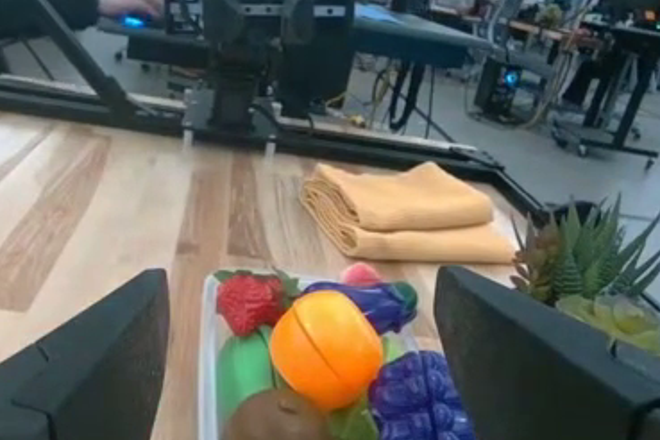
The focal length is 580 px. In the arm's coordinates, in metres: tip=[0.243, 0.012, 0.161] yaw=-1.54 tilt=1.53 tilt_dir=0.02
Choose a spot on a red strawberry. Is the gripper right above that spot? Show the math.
Red strawberry: pixel (249, 303)
Spot straight below the gripper: below the picture
Offset right in the picture ≈ 0.016 m
Offset up in the picture ≈ 0.179 m
Picture right, in the arm's axes = (cos(yaw), sin(yaw)) = (cos(-1.54), sin(-1.54)) = (0.031, -1.000)
Picture up, in the arm's axes = (-sin(yaw), cos(yaw)) = (1.000, 0.031)
Move = offset right × picture right + offset up × picture up = 0.016 × (0.031, -1.000) + 0.179 × (1.000, 0.031) = (0.179, -0.010) m
New position = tip + move = (0.243, 0.012) + (0.179, -0.010) = (0.422, 0.002) m
Length of the move = √(0.179² + (-0.010)²) = 0.179 m
Lined up (within 0.02 m)? 0.179 ≥ 0.02, so no
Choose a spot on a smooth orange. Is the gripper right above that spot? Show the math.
Smooth orange: pixel (324, 338)
Spot straight below the gripper: below the picture
Offset right in the picture ≈ 0.046 m
Offset up in the picture ≈ 0.125 m
Picture right, in the arm's axes = (cos(yaw), sin(yaw)) = (cos(-1.54), sin(-1.54)) = (0.031, -1.000)
Picture up, in the arm's axes = (-sin(yaw), cos(yaw)) = (1.000, 0.031)
Move = offset right × picture right + offset up × picture up = 0.046 × (0.031, -1.000) + 0.125 × (1.000, 0.031) = (0.126, -0.042) m
New position = tip + move = (0.243, 0.012) + (0.126, -0.042) = (0.369, -0.030) m
Length of the move = √(0.126² + (-0.042)²) = 0.133 m
Lined up (within 0.02 m)? 0.133 ≥ 0.02, so no
